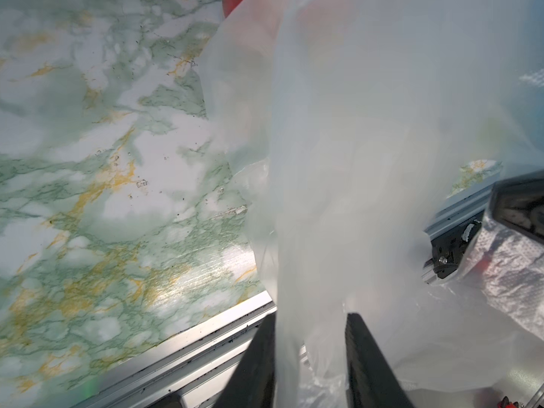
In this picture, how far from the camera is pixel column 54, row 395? 27.8 cm
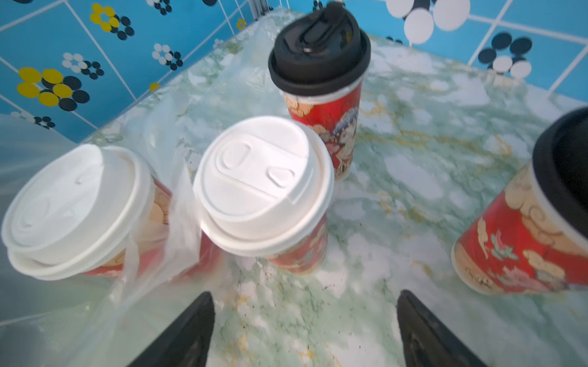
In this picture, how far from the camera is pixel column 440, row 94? 36.2 cm
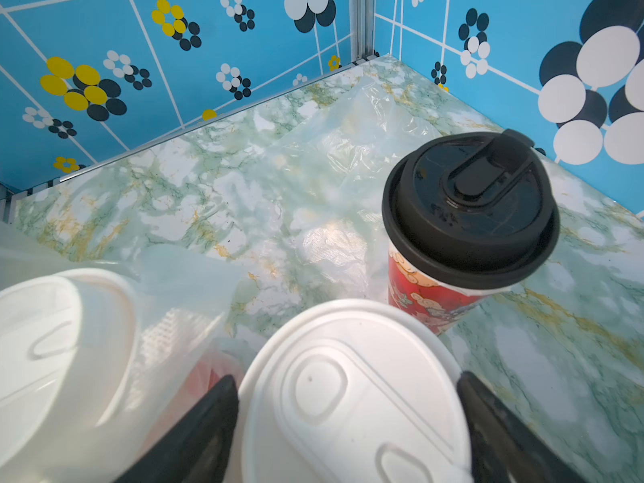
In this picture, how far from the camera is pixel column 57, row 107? 42.9 cm
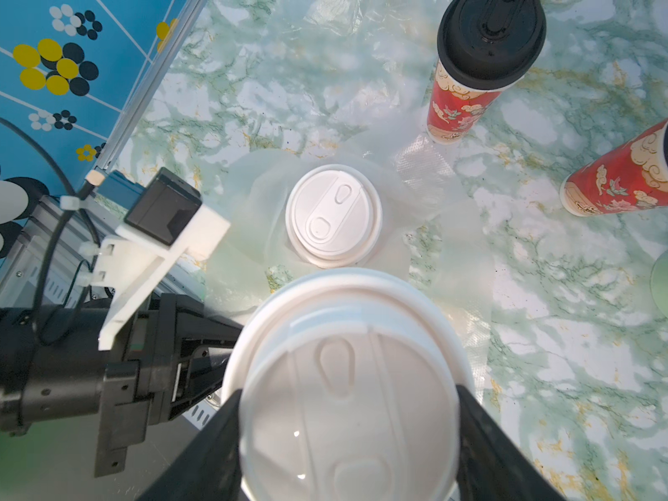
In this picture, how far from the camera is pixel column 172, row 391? 17.4 cm
